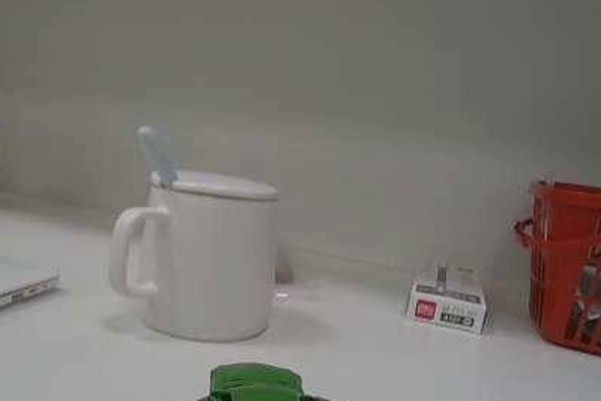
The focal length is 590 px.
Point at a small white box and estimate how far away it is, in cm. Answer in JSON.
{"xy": [446, 298], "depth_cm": 45.5}
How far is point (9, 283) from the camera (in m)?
0.388
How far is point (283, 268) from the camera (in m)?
0.536
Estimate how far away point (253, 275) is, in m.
0.369
